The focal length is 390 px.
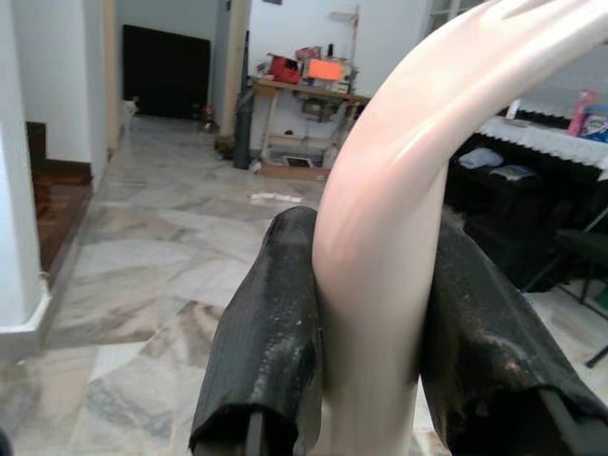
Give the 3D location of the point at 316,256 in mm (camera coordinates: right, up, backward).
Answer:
(2, -6, -64)

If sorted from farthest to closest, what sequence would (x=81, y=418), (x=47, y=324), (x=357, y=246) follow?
(x=47, y=324) → (x=81, y=418) → (x=357, y=246)

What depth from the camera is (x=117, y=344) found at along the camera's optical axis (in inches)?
42.14

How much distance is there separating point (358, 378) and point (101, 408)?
1.04m

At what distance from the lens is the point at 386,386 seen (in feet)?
0.23

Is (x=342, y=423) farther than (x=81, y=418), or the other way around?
(x=81, y=418)

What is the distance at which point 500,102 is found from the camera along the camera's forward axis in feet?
0.21

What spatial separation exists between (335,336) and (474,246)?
3.1 centimetres

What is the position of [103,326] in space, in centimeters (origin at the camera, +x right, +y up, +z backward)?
(-61.2, -31.0, -112.2)

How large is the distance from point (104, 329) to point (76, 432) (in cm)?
33.2

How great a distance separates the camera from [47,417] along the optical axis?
0.85 meters

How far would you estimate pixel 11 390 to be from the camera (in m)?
0.89

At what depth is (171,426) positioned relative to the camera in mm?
884

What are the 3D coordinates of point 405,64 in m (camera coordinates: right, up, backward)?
(0.017, 0.028, -0.065)

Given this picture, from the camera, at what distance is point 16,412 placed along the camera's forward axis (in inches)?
33.22

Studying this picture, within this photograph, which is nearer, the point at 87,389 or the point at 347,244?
the point at 347,244

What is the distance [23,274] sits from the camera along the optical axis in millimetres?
920

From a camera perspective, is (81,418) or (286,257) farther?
(81,418)

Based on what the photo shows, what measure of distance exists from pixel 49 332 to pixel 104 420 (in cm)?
35.8

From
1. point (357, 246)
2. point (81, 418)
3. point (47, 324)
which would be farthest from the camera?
point (47, 324)

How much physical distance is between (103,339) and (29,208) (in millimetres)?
414

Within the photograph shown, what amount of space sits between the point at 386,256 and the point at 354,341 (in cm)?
1.7

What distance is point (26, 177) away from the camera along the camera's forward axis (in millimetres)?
903
